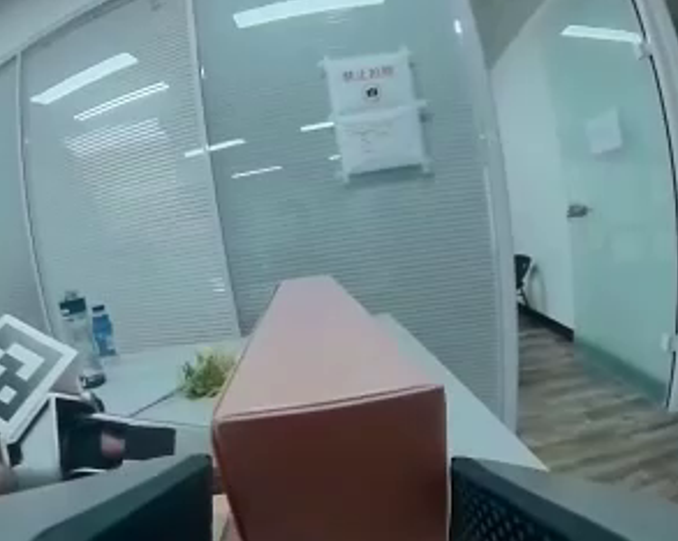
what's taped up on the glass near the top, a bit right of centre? white paper notices
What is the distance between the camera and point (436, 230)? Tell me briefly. The depth is 1.33 metres.
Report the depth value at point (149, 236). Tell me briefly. Approximately 1.40 metres.
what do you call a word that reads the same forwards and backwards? a palindrome
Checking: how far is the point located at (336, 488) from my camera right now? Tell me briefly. Its depth is about 0.08 metres.
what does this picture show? it's a close view of a gripper with a pinkish-red box between its jaws, in an office with glass walls.
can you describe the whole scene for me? a gripper is holding a long pinkish-red box over a light-coloured table in an office. behind it are glass partitions with blinds and some papers taped up, and on the right a frosted glass door stands by a wood-look floor. a couple of bottles and a small plant sit on the table to the left.
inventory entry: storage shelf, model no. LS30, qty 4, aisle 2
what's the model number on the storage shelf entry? the model number is LS30.
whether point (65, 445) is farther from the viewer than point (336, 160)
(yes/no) no
